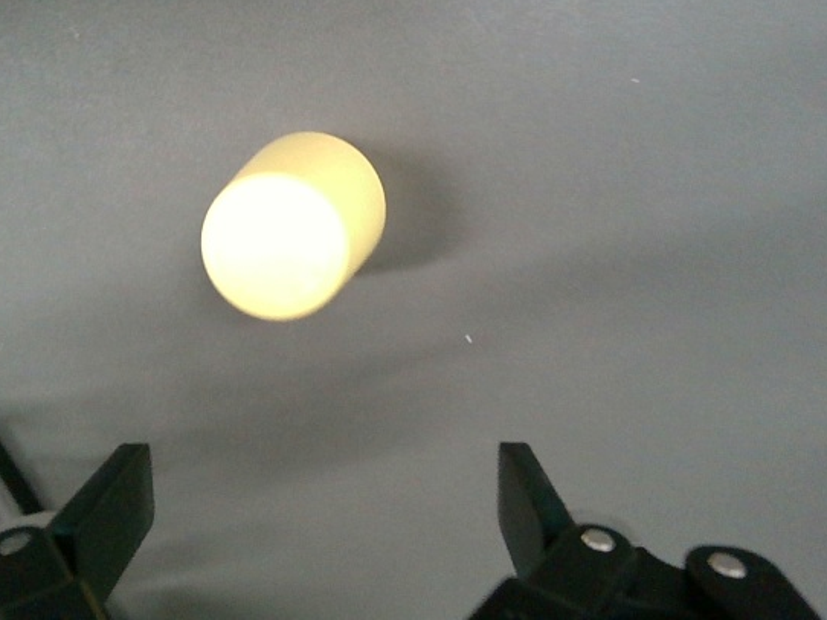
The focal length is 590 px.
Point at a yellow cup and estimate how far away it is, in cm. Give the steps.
Location: (295, 223)
Edge pixels: (236, 176), (350, 275)
Span in the image = √((350 - 236)² + (275 - 176)²) = 151 px
Actual span ≈ 5.7 cm
Depth = focal length · actual span / span in the image = 590 · 5.7 / 151 = 22.3 cm
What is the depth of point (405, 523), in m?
0.342
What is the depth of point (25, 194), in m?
0.307
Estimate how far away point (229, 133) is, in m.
0.292
